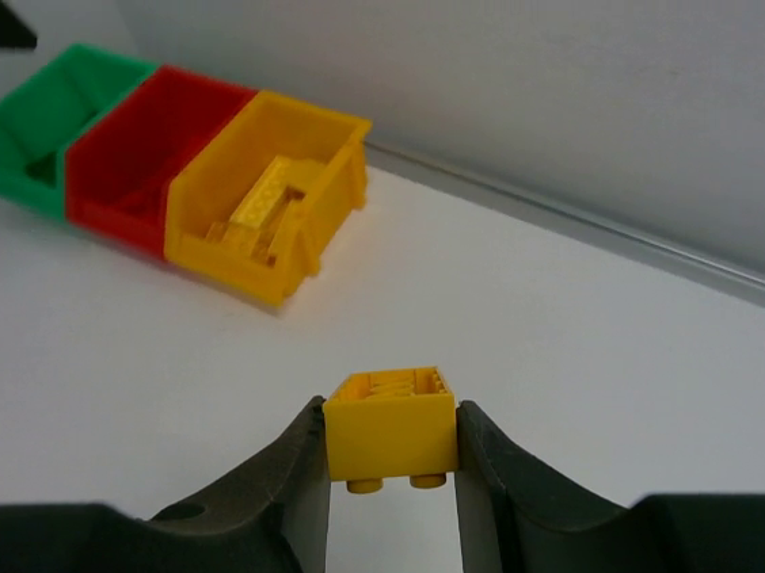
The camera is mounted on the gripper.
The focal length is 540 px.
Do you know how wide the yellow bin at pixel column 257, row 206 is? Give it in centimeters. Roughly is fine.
14 cm

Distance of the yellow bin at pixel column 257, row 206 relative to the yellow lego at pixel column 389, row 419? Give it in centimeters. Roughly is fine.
43 cm

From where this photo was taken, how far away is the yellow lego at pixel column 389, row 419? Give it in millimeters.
127 mm

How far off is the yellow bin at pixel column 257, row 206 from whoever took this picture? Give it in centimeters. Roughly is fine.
51 cm

